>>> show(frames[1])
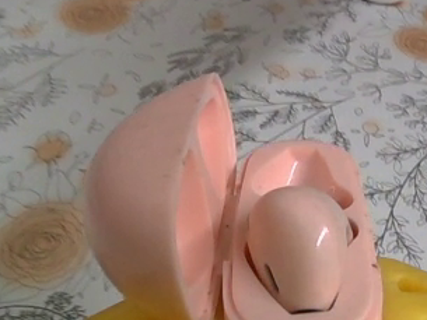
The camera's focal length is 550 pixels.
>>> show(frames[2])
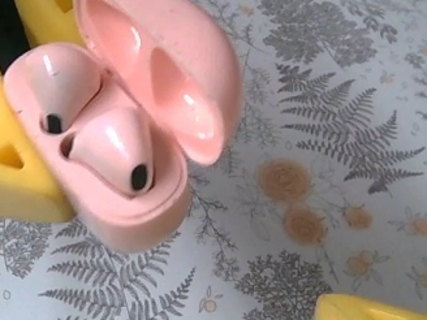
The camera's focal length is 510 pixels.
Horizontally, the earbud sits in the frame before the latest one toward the right.
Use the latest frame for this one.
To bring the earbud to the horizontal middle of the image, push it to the right.
